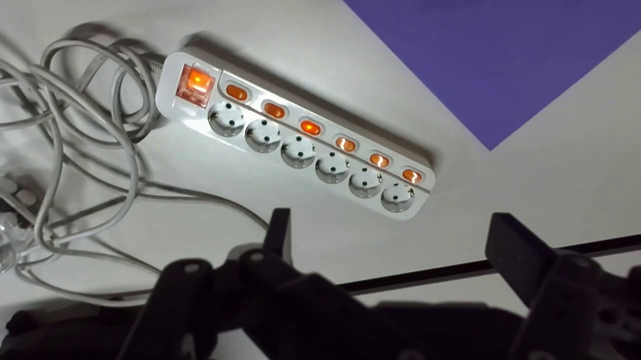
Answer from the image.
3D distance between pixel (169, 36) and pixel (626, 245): 24.6 in
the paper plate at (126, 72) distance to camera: Not visible
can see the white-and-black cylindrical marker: No
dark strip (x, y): (425, 274)
